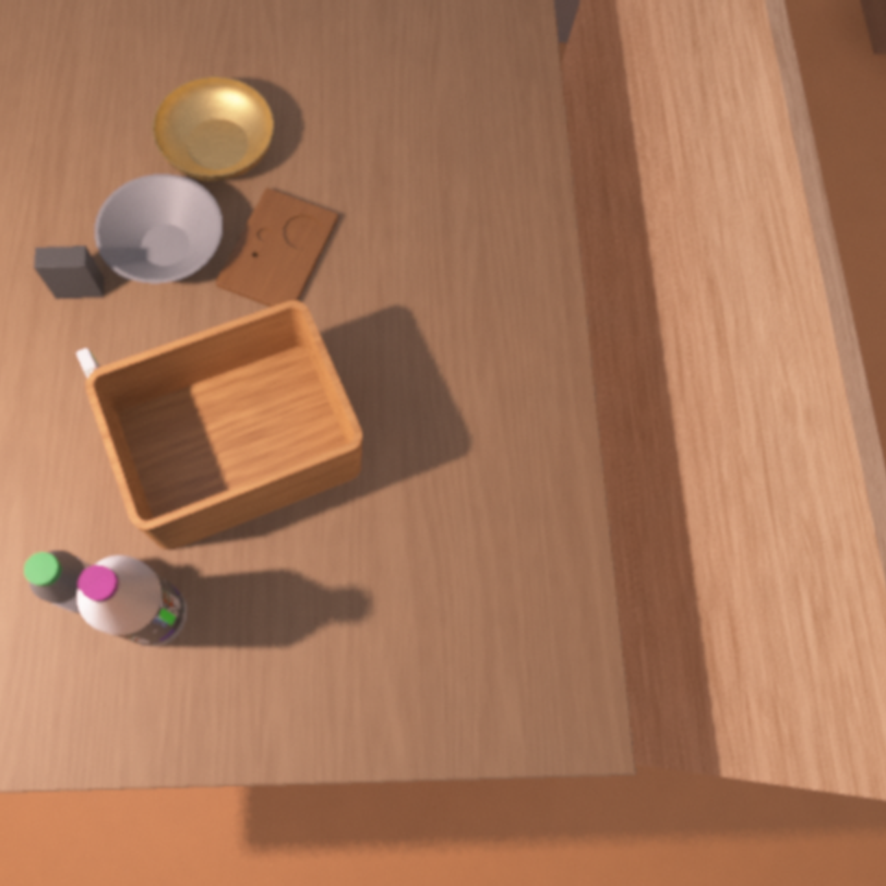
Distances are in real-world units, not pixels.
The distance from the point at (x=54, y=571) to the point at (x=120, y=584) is 94 millimetres.
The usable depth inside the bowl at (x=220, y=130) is 36 millimetres.
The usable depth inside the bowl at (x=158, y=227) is 39 millimetres.
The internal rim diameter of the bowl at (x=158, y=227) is 142 millimetres.
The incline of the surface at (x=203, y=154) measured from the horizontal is 1°.
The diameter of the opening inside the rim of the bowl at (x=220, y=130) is 147 millimetres.
